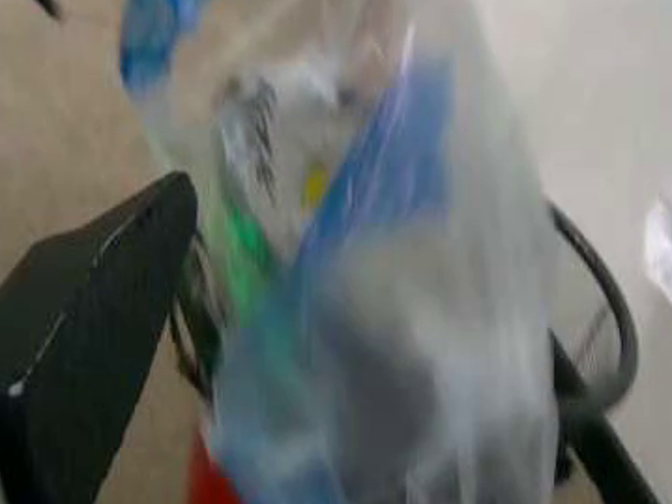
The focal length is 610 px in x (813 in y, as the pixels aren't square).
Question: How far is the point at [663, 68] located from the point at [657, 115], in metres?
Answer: Approximately 0.038 m.

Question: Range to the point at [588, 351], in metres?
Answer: The point at [588, 351] sits about 0.688 m away.

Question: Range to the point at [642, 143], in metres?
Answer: Somewhere near 0.631 m.

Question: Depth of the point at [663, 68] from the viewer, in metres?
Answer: I'd estimate 0.611 m.

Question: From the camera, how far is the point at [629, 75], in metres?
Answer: About 0.652 m from the camera.

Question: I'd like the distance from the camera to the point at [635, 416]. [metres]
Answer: That's 0.623 m.

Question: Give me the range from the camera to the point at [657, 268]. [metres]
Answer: It's roughly 0.562 m from the lens.

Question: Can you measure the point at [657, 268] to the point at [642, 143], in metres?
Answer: Looks like 0.124 m.

